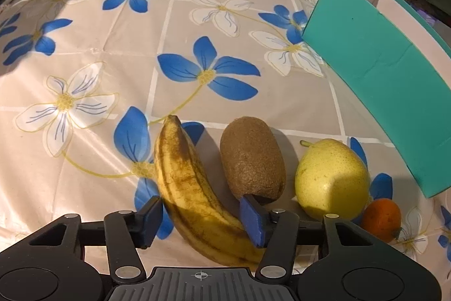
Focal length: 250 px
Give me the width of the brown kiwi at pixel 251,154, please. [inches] Around 1.7 in.
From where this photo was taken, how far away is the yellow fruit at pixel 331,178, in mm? Around 153 mm.
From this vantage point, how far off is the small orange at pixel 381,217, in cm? Around 15.6 cm.
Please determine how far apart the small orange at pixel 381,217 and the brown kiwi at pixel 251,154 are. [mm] Around 126 mm.
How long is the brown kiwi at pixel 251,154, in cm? Around 6.6 cm.
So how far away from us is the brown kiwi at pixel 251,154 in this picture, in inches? Around 6.7 in.
